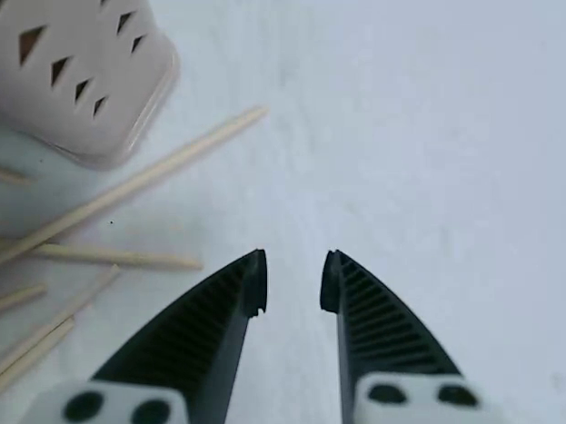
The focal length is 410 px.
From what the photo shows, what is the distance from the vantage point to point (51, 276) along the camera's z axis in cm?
19.3

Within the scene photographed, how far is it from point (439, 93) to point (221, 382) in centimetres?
18.7

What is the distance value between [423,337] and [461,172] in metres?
0.146

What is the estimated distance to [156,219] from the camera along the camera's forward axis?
200mm

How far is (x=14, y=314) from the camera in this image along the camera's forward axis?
0.190 m

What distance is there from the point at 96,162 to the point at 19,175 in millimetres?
36

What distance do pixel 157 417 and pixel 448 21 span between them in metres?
0.232

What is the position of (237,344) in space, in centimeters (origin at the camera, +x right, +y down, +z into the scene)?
(-1.2, 3.6, 11.1)

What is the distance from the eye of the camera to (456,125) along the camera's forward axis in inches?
8.55

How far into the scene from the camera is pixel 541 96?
0.222 m

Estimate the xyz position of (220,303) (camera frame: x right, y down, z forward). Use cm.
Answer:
(-1.6, 2.4, 10.8)

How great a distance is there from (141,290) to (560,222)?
21.9cm

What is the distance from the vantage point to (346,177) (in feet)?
0.688

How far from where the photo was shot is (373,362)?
0.087 metres

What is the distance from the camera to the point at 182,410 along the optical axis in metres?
0.073

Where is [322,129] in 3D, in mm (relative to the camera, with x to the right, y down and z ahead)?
(20, -43, 211)

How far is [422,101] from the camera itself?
21.7 centimetres

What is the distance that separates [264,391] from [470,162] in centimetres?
15.7
